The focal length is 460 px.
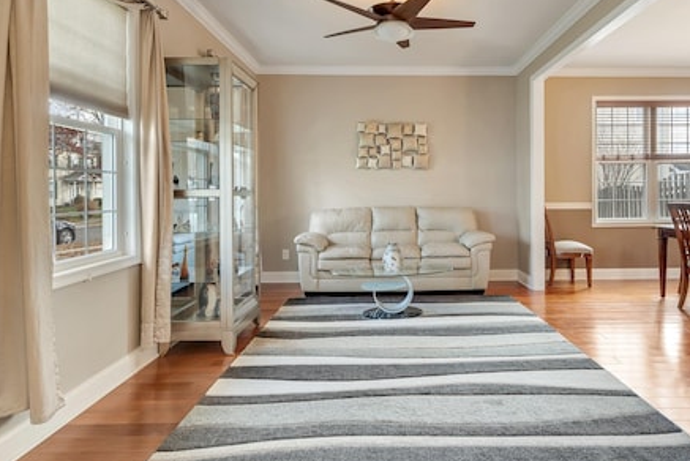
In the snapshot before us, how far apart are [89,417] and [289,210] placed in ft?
11.8

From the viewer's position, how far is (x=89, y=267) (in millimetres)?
2740

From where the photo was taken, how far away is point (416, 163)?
18.9ft

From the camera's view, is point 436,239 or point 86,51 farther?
point 436,239

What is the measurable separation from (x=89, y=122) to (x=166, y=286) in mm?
1153

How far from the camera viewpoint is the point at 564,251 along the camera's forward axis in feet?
16.9

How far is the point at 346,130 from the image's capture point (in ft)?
19.1

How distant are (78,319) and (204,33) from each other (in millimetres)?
2768

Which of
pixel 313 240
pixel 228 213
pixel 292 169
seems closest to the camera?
pixel 228 213

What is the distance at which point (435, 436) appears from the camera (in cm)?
217

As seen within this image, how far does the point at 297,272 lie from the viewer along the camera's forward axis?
5.95m

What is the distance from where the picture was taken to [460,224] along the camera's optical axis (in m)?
5.50

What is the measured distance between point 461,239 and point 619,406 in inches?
116

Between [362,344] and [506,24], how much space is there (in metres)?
3.16

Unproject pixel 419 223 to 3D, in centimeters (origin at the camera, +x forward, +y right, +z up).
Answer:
(562, 93, 10)

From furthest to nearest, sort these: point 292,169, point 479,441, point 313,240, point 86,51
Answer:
point 292,169, point 313,240, point 86,51, point 479,441

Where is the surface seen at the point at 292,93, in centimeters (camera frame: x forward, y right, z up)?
(586, -64, 175)

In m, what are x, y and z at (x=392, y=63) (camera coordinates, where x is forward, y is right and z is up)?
(5.54, 0.60, 2.07)

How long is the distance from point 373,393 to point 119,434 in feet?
4.08

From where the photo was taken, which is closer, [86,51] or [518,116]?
[86,51]

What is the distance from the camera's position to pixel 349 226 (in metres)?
5.58

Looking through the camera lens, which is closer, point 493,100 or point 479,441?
point 479,441

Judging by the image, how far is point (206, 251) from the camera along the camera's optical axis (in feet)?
12.3
